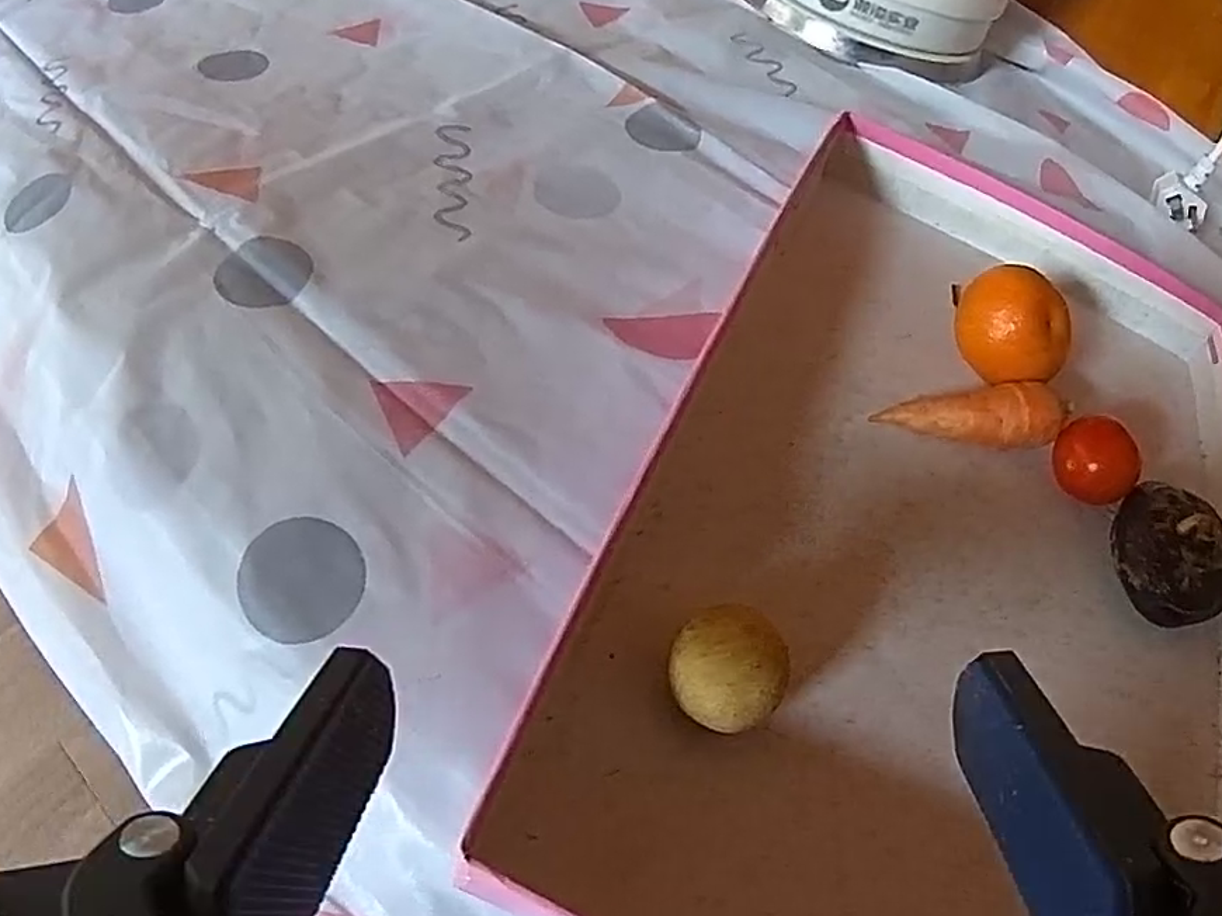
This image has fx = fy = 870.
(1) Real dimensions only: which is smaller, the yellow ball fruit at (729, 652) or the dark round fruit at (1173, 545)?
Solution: The yellow ball fruit
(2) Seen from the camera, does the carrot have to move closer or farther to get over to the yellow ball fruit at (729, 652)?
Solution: Closer
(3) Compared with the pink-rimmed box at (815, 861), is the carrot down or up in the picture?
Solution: Up
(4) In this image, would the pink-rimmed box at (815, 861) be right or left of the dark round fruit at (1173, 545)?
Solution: Left
